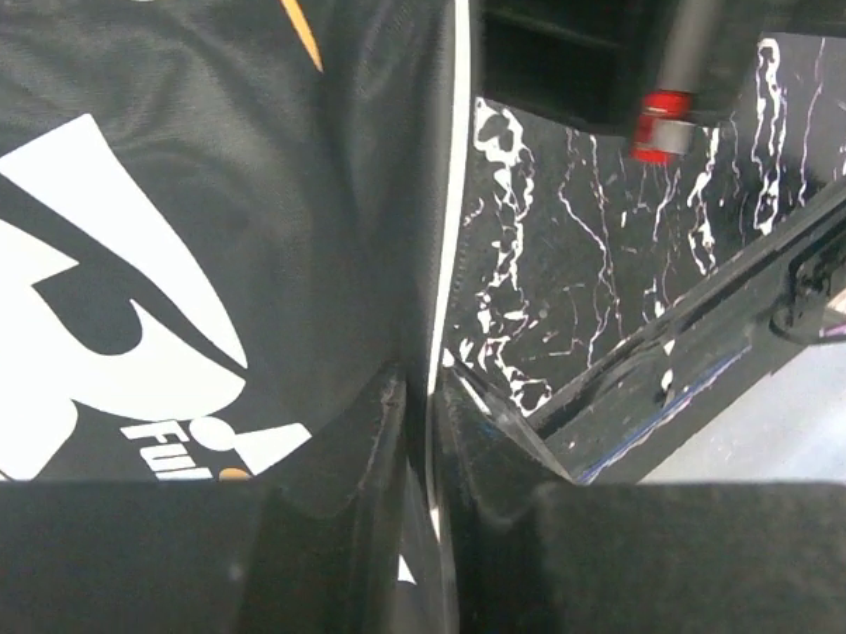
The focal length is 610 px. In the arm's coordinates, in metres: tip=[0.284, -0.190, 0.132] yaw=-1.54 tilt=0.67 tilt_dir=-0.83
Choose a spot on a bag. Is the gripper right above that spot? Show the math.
Bag: at (122, 212)
Going straight down, the gripper lands at: (277, 241)
Offset right in the picture ≈ -0.050 m
Offset up in the picture ≈ 0.018 m
Picture right, in the arm's axes = (cos(yaw), sin(yaw)) = (cos(-1.54), sin(-1.54)) = (0.031, -1.000)
Picture up, in the arm's axes = (-sin(yaw), cos(yaw)) = (1.000, 0.031)
Move = offset right × picture right + offset up × picture up = -0.050 × (0.031, -1.000) + 0.018 × (1.000, 0.031) = (0.016, 0.051) m
New position = tip + move = (0.284, -0.190) + (0.016, 0.051) = (0.300, -0.139) m
Length of the move = √(0.016² + 0.051²) = 0.053 m
Lined up (within 0.02 m)? 0.053 ≥ 0.02, so no
